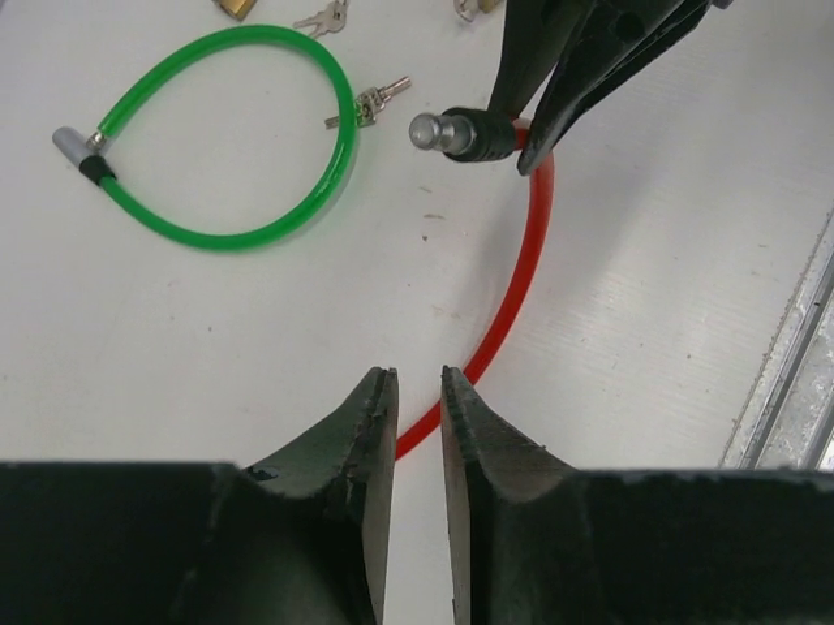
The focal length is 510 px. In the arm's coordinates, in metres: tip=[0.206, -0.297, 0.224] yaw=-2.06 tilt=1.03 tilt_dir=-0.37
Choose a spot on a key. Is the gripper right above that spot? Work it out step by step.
Key: at (329, 20)
Going straight down, the gripper lands at: (479, 386)
Gap right in the image ~ -0.114 m
Gap up in the image ~ 0.284 m
Image right, in the arm's axes = (cos(yaw), sin(yaw)) = (cos(-2.06), sin(-2.06)) = (-0.470, -0.883)
Image up, in the arm's axes = (-sin(yaw), cos(yaw)) = (0.883, -0.470)
Move = gap right * image right + gap up * image up = -0.114 * (-0.470, -0.883) + 0.284 * (0.883, -0.470) = (0.304, -0.033) m
Target = tip + move = (0.206, -0.297) + (0.304, -0.033) = (0.510, -0.330) m
Distance to move = sqrt(0.304**2 + (-0.033)**2) = 0.306 m
Lined up (within 0.02 m)? 0.306 >= 0.02, so no
